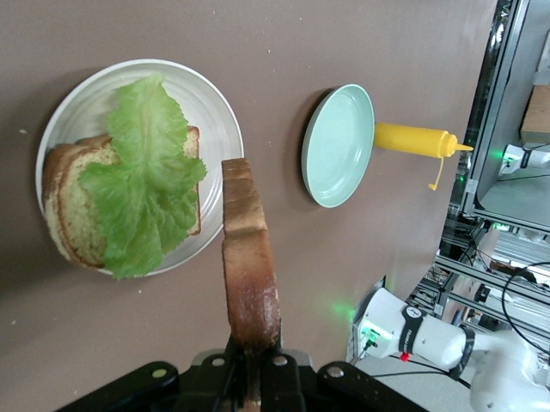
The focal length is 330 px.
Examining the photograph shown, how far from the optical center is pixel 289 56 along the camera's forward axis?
436 millimetres

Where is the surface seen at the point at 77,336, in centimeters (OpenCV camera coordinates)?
(-19.5, 12.4, 32.2)

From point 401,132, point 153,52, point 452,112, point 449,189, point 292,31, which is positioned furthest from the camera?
point 449,189

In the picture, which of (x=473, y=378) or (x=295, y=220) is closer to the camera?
(x=295, y=220)

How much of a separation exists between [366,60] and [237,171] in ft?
1.639

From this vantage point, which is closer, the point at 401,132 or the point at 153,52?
the point at 153,52

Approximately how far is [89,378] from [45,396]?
0.128ft

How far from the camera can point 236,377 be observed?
12.4cm

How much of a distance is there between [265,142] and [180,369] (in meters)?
0.326

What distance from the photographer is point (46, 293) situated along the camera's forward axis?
0.290 metres

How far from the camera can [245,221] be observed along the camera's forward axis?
14.6cm

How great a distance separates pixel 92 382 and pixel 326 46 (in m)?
0.521

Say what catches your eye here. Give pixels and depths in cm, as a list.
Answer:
- ruffled green lettuce leaf (143, 176): 28.9 cm

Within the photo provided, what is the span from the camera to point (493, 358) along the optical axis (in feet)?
2.590

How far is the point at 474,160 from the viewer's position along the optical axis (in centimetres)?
201.8

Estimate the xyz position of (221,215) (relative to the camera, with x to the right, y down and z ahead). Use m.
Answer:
(-0.068, 0.007, 0.398)

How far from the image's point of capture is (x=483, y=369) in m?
0.780

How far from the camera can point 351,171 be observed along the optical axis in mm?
628
